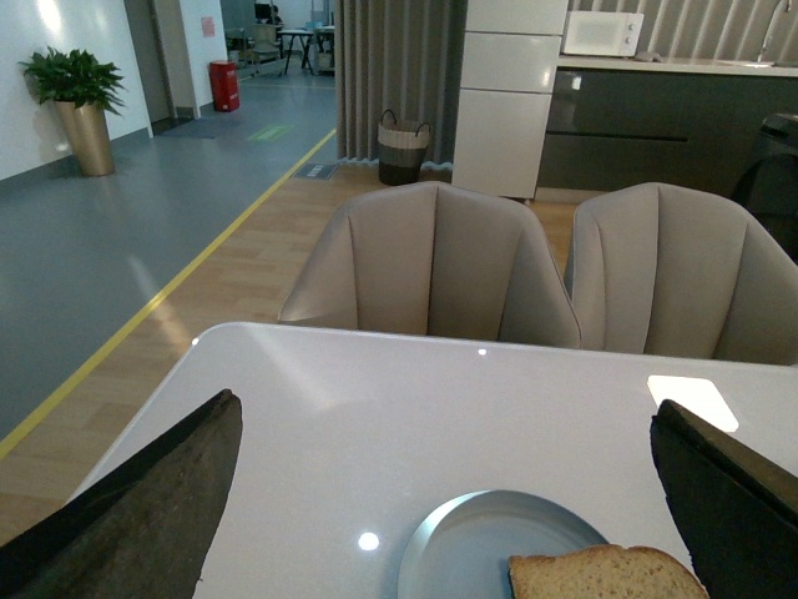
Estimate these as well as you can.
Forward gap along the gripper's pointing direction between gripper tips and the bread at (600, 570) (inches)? 6.3 in from the fingertips.
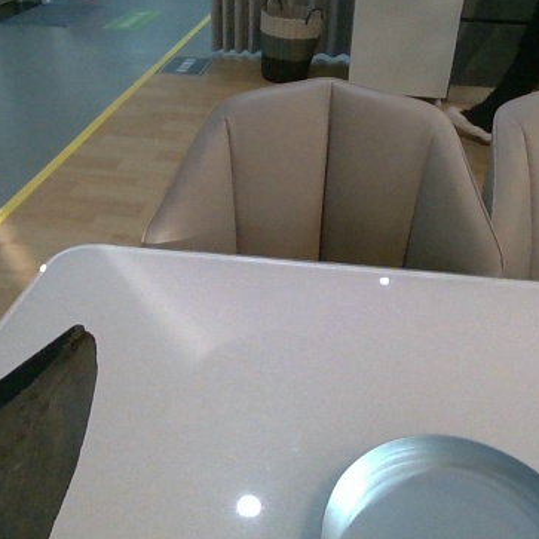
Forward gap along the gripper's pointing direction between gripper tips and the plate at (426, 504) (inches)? 8.2 in from the fingertips.
